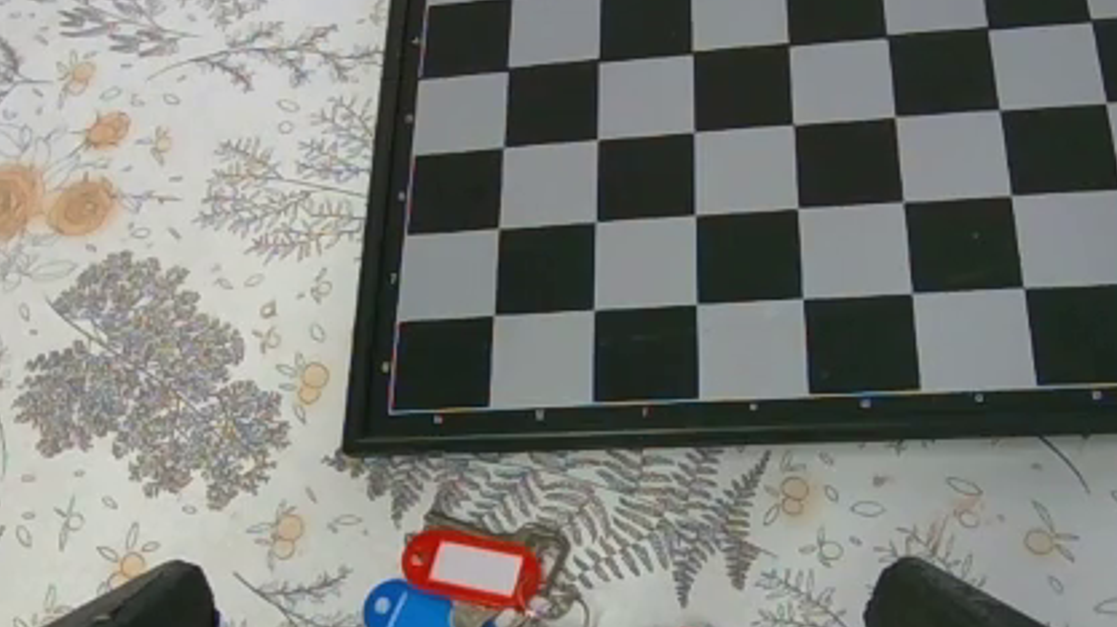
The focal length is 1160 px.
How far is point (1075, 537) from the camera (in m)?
0.367
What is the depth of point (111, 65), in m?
0.517
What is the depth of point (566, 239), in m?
0.417
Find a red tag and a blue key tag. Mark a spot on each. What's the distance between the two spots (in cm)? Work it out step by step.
Red tag: at (475, 569), depth ≈ 39.6 cm
Blue key tag: at (405, 614), depth ≈ 39.5 cm
Offset in the image plane ≈ 2.8 cm
Depth offset = 39.6 − 39.5 = 0.1 cm
Straight-line distance = √(offset in the image plane² + depth offset²) = √(2.8² + 0.1²) = 2.8 cm
